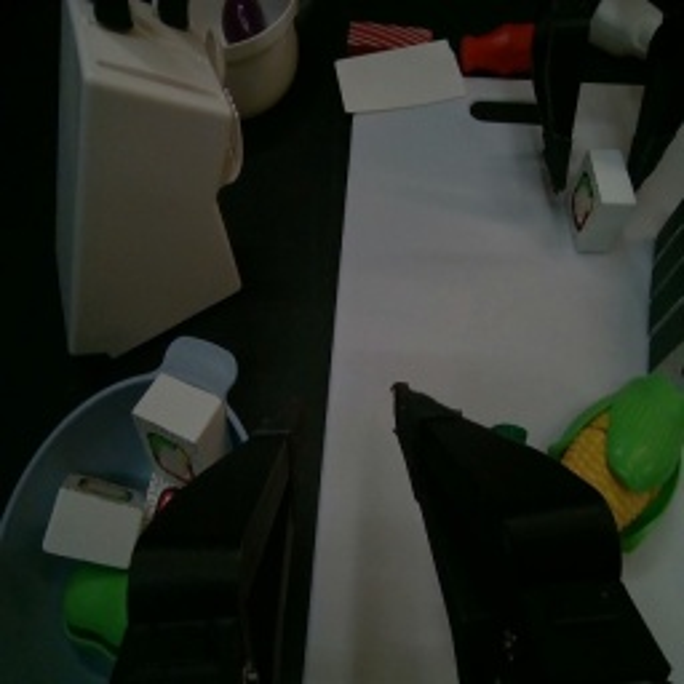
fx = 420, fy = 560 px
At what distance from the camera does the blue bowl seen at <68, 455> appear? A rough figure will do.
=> 8in
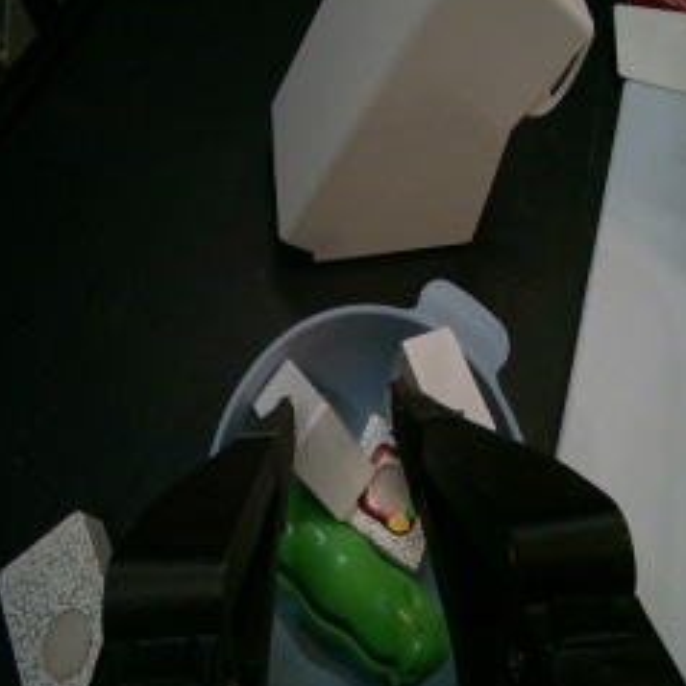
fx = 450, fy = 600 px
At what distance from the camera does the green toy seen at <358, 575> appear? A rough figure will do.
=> 7in
